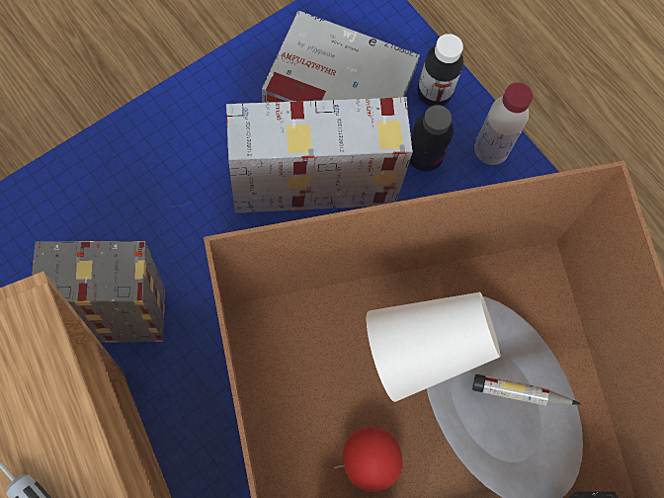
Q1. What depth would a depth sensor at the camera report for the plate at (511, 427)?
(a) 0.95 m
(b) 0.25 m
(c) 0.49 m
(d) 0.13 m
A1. (a)

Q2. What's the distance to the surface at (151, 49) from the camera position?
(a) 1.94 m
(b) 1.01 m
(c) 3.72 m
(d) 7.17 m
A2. (a)

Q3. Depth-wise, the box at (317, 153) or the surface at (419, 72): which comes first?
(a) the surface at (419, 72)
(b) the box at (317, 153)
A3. (b)

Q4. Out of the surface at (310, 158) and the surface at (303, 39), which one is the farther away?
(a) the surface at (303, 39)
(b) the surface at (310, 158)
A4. (a)

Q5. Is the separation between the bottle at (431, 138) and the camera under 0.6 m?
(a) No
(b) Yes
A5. (a)

